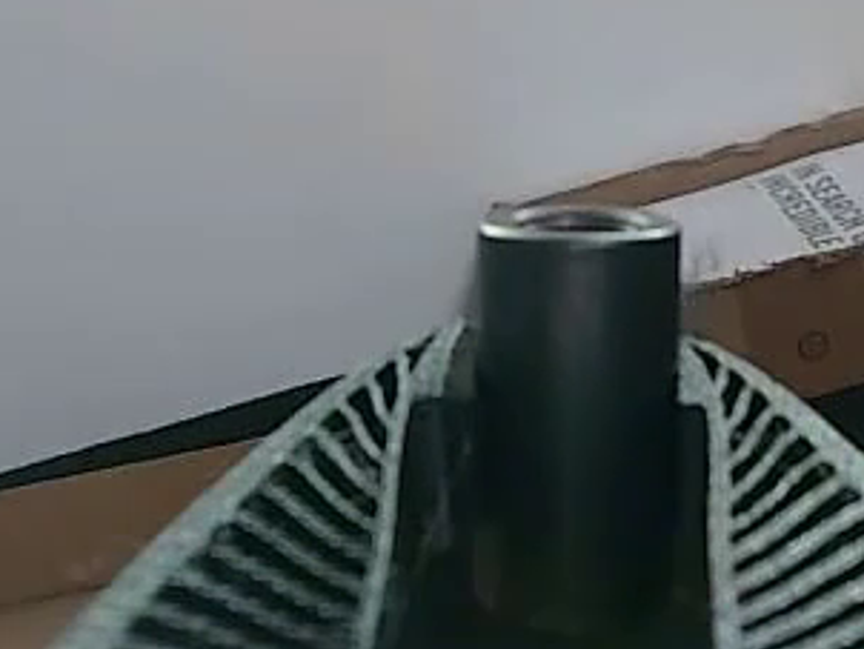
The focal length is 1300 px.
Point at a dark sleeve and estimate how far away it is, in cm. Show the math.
Position in the image: (573, 410)
Opposite edges: (575, 207), (575, 633)
Span in the image = 633 - 207 = 426 px
Real span ≈ 4.1 cm
Depth = focal length * real span / span in the image = 1300 * 4.1 / 426 = 12.5 cm
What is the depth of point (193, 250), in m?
0.484
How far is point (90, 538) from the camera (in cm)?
39.4
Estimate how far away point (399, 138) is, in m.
0.489
